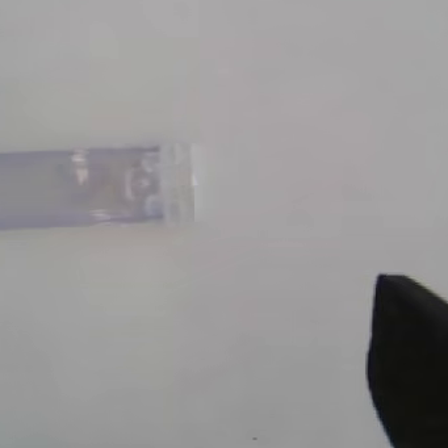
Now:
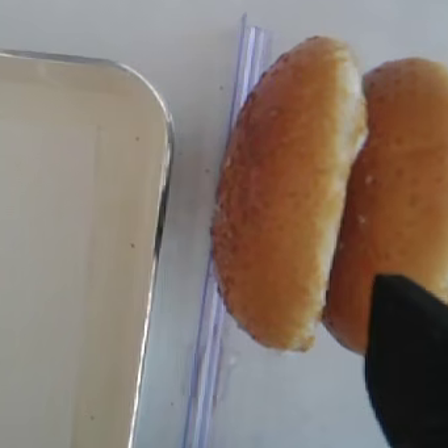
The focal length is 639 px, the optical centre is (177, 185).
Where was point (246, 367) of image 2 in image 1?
out of view
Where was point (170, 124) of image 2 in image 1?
out of view
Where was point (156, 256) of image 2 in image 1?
out of view
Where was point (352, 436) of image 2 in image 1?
out of view
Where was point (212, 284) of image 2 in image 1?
out of view
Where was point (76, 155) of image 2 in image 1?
out of view
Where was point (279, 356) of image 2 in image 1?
out of view
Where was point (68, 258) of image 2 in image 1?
out of view
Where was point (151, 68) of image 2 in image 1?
out of view
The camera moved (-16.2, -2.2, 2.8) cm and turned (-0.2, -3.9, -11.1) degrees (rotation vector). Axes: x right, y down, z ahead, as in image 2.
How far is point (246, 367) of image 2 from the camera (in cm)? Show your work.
Match in image 1: out of view, so can't triangulate
Estimated depth ≈ 26.3 cm
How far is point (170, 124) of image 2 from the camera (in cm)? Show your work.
Match in image 1: out of view, so can't triangulate
Estimated depth ≈ 25.8 cm
